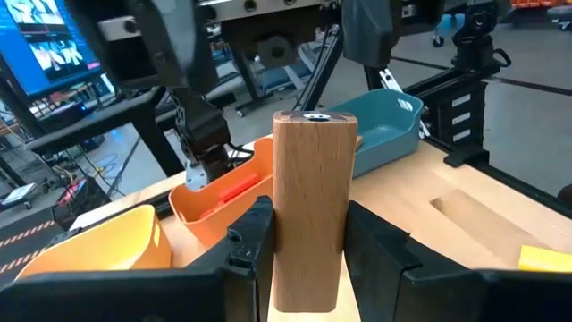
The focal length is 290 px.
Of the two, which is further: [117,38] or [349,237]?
[117,38]

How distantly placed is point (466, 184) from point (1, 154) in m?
4.818

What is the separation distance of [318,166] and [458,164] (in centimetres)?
40.8

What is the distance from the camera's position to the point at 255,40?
16.0 cm

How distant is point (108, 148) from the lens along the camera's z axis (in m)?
3.983

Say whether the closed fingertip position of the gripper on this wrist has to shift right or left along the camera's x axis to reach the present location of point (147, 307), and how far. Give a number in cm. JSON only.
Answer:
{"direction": "left", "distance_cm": 2.7}

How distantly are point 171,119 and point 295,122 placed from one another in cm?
104.5

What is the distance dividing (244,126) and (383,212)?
111.32 inches

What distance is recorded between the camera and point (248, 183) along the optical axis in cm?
52.8

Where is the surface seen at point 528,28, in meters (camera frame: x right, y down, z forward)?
(2.374, -1.341, 2.833)

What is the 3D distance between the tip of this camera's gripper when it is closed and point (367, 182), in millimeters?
371

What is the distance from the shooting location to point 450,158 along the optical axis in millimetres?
434

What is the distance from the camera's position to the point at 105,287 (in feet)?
0.112

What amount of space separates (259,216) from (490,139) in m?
1.982

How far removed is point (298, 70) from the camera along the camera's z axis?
234.6 cm

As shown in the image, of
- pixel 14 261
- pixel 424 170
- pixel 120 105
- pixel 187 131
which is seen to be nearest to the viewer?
pixel 424 170

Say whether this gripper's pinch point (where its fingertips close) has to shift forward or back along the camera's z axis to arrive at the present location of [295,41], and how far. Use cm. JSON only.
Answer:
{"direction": "forward", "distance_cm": 5.4}

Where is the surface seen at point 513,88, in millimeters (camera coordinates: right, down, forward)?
(1590, -529, 2024)

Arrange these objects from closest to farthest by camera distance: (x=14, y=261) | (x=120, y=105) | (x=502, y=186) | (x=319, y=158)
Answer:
1. (x=319, y=158)
2. (x=502, y=186)
3. (x=120, y=105)
4. (x=14, y=261)

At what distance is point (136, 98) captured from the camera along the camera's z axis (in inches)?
40.73

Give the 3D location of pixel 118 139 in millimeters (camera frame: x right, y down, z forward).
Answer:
(-2520, -368, 4261)

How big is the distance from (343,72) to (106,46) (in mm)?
3782

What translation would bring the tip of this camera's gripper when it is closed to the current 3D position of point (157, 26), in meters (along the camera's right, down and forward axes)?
(-0.067, -0.079, 0.016)

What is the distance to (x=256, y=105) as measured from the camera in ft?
11.798

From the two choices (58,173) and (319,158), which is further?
(58,173)

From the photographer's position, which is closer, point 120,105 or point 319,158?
point 319,158

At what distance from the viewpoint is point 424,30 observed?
16.4 cm
